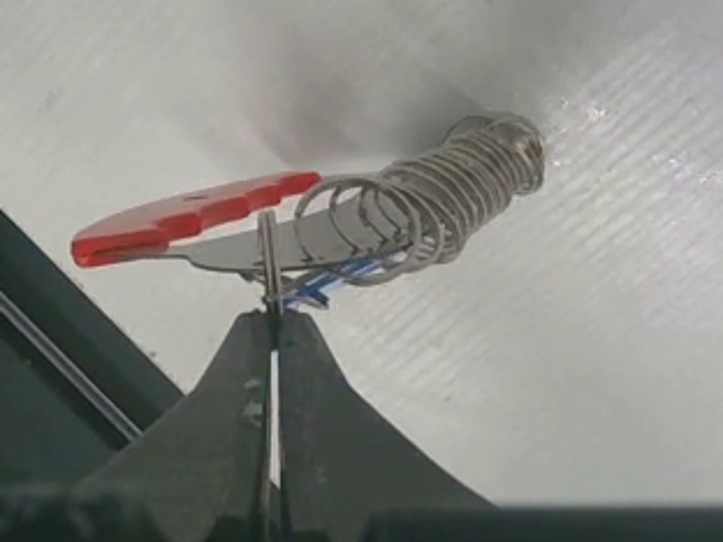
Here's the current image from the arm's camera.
Is the spot at (557, 378) less than 20 cm away from where the picture was taken?
no
The spot at (79, 401) vs the spot at (684, 281): is the first one nearer the camera?
no
Check: the spot at (661, 72) nearer than 40 cm to camera?
yes
is the spot at (119, 26) further away than 20 cm from cam
yes
